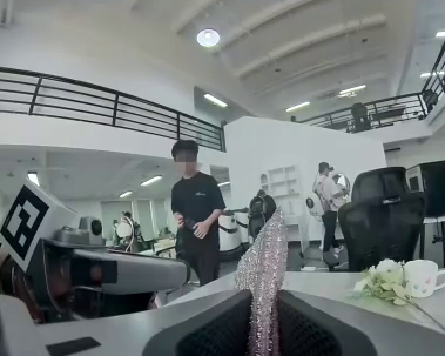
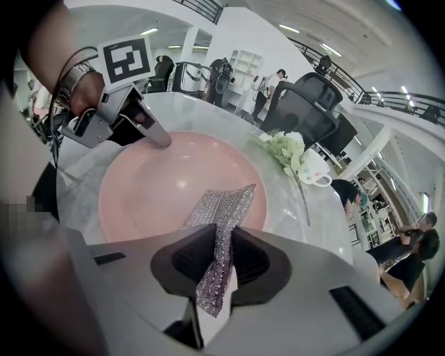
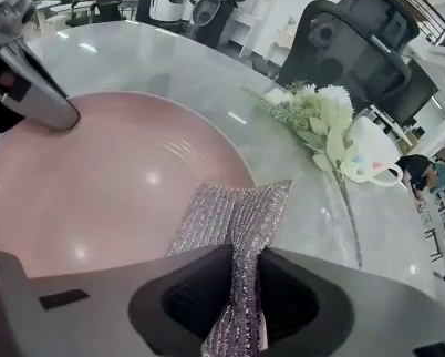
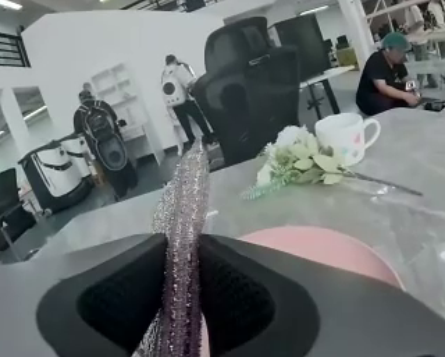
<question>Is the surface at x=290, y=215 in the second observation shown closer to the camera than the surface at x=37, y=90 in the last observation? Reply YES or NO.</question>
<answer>YES.</answer>
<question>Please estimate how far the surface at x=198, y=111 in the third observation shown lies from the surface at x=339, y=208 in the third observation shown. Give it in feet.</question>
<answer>0.8 feet.</answer>
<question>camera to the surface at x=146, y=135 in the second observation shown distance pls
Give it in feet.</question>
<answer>0.5 feet.</answer>
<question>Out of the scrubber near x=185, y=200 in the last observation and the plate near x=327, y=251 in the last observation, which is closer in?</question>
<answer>The scrubber.</answer>
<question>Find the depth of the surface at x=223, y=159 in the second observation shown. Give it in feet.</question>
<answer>0.8 feet.</answer>
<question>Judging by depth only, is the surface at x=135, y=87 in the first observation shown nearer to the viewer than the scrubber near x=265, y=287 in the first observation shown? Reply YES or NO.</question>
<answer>NO.</answer>
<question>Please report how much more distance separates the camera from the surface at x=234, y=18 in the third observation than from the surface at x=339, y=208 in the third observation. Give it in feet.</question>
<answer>6.8 feet.</answer>
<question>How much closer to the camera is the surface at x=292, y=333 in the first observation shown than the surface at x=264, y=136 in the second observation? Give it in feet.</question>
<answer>0.8 feet.</answer>
